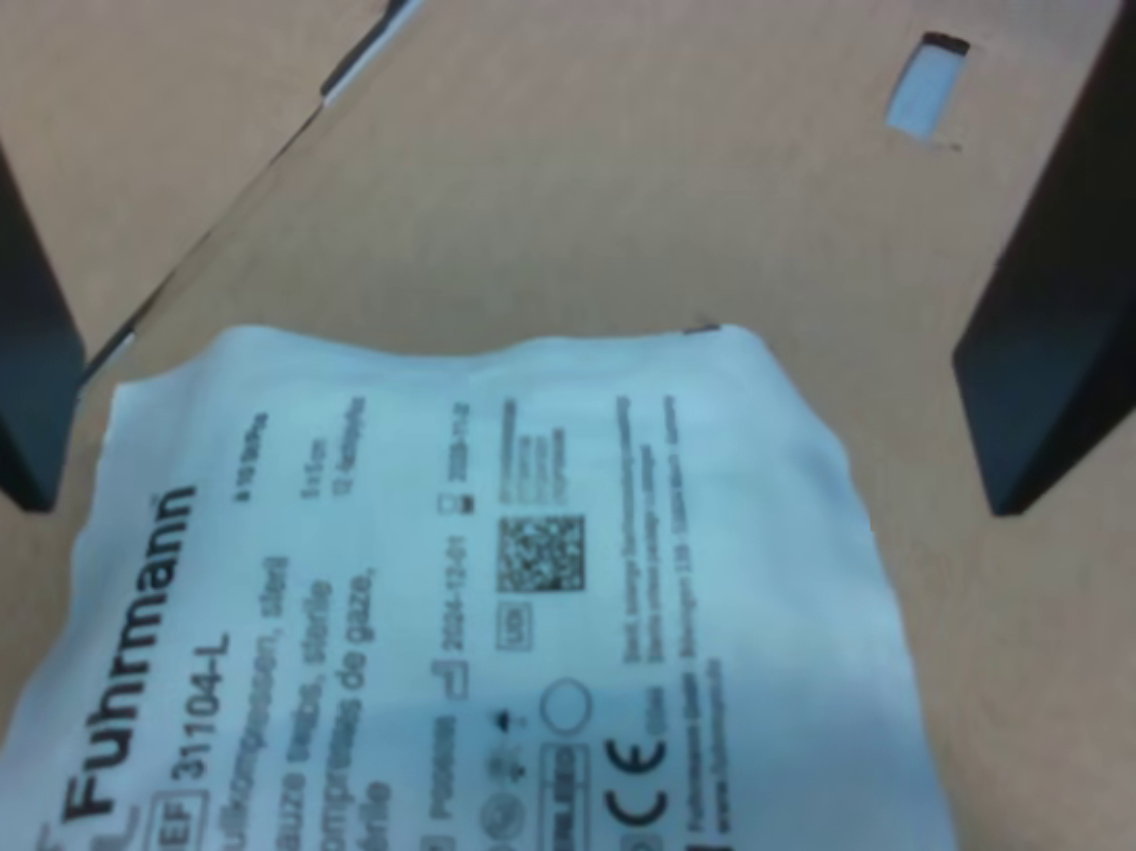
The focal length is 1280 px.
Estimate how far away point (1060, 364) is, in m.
0.102
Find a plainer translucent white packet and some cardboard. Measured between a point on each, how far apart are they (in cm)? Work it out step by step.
Plainer translucent white packet: pixel (501, 659), depth ≈ 11.3 cm
Cardboard: pixel (543, 167), depth ≈ 19.2 cm
Difference in the image plane ≈ 6.4 cm
Depth difference = 19.2 - 11.3 = 7.9 cm
Total distance = √(difference in the image plane² + depth difference²) = √(6.4² + 7.9²) = 10.2 cm
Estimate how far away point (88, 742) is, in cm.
11.2
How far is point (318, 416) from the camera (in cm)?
13.2
